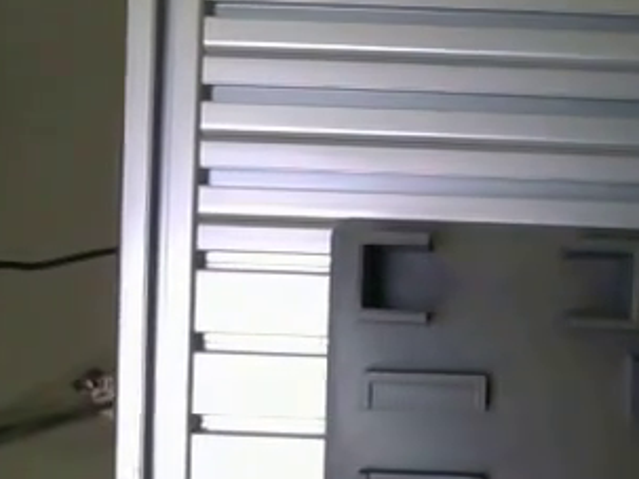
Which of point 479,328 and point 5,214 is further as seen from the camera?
point 5,214

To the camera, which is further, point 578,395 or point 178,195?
point 178,195

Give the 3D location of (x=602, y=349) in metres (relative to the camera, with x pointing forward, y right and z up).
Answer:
(0.375, 0.132, -0.051)

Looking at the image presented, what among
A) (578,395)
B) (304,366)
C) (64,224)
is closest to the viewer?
(578,395)

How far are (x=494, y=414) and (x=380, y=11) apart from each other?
0.199m

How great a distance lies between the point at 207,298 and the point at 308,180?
0.245 feet

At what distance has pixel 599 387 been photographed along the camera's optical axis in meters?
0.373

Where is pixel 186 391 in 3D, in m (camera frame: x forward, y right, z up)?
(0.411, -0.064, -0.074)

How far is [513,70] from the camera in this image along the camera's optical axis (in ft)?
1.316

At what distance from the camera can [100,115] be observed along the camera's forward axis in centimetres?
131.5

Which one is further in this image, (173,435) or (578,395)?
(173,435)

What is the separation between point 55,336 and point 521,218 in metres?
1.031

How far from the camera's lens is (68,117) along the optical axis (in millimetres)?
1323

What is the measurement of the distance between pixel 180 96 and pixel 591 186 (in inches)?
7.90

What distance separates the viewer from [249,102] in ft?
1.380

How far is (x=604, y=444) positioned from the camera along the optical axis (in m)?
0.371

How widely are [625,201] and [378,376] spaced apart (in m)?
0.144

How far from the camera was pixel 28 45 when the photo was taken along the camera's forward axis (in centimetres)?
134.4

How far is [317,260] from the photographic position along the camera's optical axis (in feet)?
1.336

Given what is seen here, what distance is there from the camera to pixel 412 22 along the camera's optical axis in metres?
0.411

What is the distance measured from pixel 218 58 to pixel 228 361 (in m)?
0.145

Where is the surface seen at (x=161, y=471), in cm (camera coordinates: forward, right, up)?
(41.0, -7.7, -11.3)

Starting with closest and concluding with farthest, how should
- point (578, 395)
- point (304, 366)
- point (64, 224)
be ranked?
point (578, 395)
point (304, 366)
point (64, 224)
